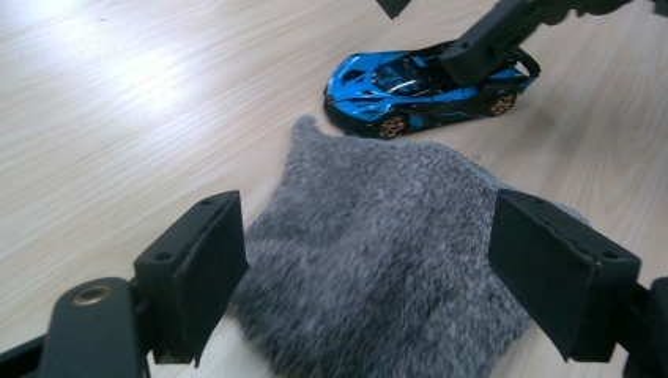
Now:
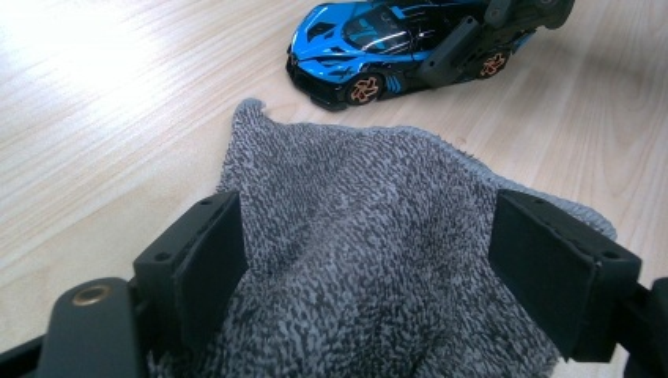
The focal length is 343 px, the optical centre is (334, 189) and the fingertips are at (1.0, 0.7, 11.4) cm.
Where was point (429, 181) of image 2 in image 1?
[446, 182]
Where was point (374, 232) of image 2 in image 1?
[403, 212]
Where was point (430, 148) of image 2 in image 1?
[449, 158]
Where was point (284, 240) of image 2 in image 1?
[332, 222]
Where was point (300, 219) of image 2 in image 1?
[344, 208]
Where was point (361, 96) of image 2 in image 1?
[389, 133]
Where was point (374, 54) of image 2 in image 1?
[399, 96]
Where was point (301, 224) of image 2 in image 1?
[345, 212]
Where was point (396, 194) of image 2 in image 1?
[420, 188]
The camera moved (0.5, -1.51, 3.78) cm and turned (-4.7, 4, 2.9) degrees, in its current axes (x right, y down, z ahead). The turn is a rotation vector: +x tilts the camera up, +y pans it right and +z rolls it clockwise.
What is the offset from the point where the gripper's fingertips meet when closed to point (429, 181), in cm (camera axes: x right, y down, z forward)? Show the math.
Same point in image 1: (446, 182)
Lens distortion: small
Without the rotation = (446, 182) rotated by (4.7, -4, -2.9) degrees = (419, 149)
Disparity in y = 149 - 181 = -32 px
Pixels from centre = 149 - 189 = -40 px
Depth = (focal length * move down - pixels from centre * move ahead) / disparity = (343 * (-1.51) - (-40) * 3.78) / (-32) = (-517.93 - (-151.2)) / (-32) = -366.73 / (-32) = 11.5 cm
Right of the camera = (x - centre x) * depth / focal length = (429 - 334) * 11.5 / 343 = 3.2 cm
Down from the camera = (y - centre y) * depth / focal length = (181 - 189) * 11.5 / 343 = -0.3 cm
Offset = (right, down, depth) - fingertips = (3.2, -0.3, 11.5) - (1.0, 0.7, 11.4) = (2.2, -1.0, 0.1) cm
Would closing now pinch that exact spot? maybe
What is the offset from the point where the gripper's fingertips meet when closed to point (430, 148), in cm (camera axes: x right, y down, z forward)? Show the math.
Same point in image 1: (449, 158)
Lens distortion: small
Without the rotation = (449, 158) rotated by (4.7, -4, -2.9) degrees = (422, 125)
Disparity in y = 125 - 148 = -23 px
Pixels from centre = 125 - 189 = -64 px
Depth = (focal length * move down - pixels from centre * move ahead) / disparity = (343 * (-1.51) - (-64) * 3.78) / (-23) = (-517.93 - (-241.92)) / (-23) = -276.01 / (-23) = 12.0 cm
Right of the camera = (x - centre x) * depth / focal length = (430 - 334) * 12.0 / 343 = 3.4 cm
Down from the camera = (y - centre y) * depth / focal length = (148 - 189) * 12.0 / 343 = -1.4 cm
Offset = (right, down, depth) - fingertips = (3.4, -1.4, 12.0) - (1.0, 0.7, 11.4) = (2.4, -2.1, 0.6) cm
Would closing now pinch that exact spot? no
